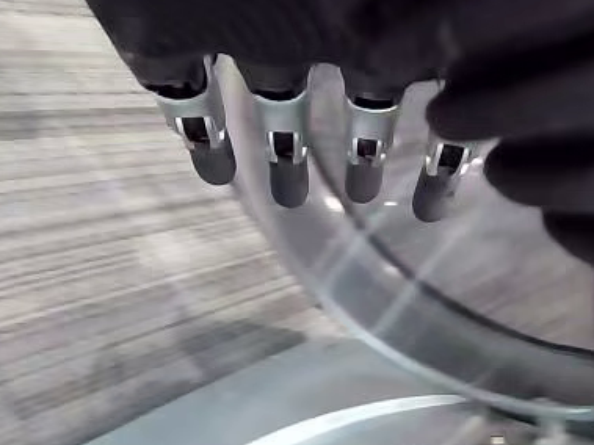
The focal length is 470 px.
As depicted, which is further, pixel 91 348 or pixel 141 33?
pixel 91 348

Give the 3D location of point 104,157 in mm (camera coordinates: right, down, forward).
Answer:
(-178, -59, 494)

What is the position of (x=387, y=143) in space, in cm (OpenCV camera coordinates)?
(2.8, -2.4, 14.6)

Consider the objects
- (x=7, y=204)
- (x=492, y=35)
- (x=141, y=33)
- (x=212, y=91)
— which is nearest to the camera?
(x=492, y=35)

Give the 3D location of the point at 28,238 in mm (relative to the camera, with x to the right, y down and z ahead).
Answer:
(-226, 16, 456)

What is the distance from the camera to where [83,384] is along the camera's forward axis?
46.5 cm

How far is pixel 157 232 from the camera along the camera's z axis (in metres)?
0.513

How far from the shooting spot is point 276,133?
153 mm

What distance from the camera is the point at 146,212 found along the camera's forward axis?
0.509 m

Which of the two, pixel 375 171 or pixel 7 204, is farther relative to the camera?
pixel 7 204

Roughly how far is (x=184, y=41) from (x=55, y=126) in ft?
1.414

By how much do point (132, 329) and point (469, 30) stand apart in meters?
0.483

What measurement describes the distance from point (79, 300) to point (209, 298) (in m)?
0.120

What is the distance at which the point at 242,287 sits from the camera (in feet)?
1.825

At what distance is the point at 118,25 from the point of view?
94 mm

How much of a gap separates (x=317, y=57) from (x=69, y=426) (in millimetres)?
469

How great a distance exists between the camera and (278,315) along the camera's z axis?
57.7 centimetres

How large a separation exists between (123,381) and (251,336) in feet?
0.449

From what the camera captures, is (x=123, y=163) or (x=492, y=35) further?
(x=123, y=163)

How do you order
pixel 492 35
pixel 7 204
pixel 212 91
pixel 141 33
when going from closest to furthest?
pixel 492 35 < pixel 141 33 < pixel 212 91 < pixel 7 204

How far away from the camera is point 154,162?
51.7 centimetres

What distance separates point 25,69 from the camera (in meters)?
0.468

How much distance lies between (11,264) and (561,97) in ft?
1.564
